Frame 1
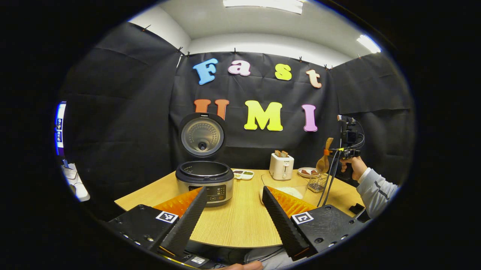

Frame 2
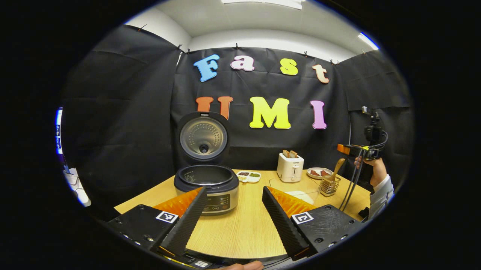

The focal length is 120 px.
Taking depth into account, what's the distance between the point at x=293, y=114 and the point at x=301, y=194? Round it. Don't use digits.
twenty-eight inches

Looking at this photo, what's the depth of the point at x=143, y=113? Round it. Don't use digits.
twenty-six inches

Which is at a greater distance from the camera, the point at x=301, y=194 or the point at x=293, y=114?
the point at x=293, y=114

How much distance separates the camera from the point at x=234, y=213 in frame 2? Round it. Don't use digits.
fourteen inches

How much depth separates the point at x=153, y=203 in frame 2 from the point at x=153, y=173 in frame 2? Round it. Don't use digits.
seventeen inches

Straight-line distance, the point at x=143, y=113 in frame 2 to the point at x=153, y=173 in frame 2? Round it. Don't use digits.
twenty-one inches

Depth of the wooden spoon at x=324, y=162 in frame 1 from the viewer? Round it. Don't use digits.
sixteen inches

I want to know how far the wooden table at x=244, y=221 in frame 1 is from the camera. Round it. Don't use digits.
twelve inches

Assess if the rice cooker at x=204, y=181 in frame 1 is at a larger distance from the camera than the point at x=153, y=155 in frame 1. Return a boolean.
false

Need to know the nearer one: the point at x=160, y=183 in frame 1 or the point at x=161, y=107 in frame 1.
the point at x=160, y=183 in frame 1

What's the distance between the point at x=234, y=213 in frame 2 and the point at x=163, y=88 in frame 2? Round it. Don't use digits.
forty-three inches

